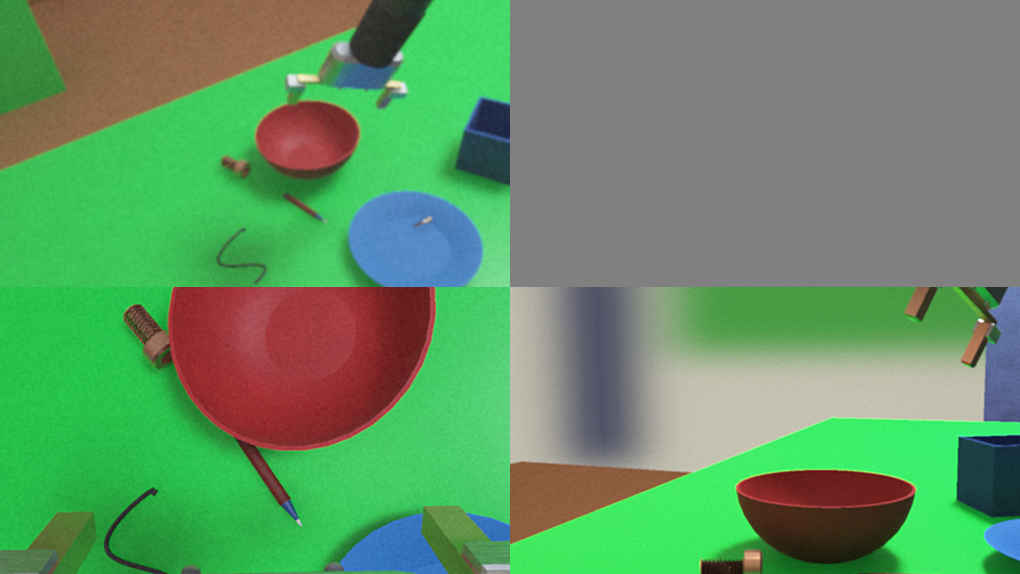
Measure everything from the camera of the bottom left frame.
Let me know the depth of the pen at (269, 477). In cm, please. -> 35.3 cm.
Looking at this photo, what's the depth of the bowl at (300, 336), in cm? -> 35.4 cm.
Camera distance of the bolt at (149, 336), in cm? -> 37.0 cm.
